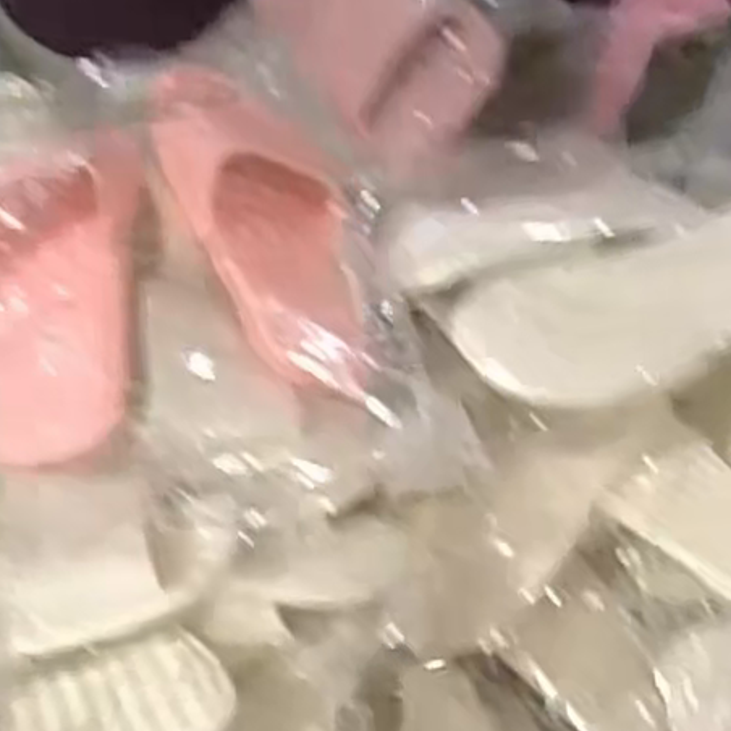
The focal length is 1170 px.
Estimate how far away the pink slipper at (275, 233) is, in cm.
65.3
